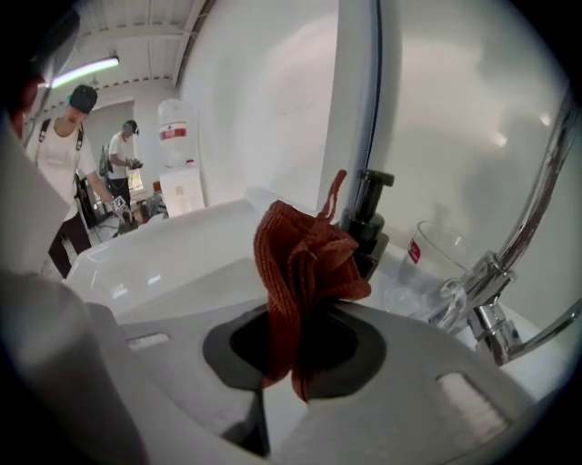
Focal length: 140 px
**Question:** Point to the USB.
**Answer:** USB not found

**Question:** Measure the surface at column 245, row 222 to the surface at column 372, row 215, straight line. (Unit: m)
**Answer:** Around 0.290 m

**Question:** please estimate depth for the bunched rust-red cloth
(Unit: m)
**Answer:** Around 0.081 m

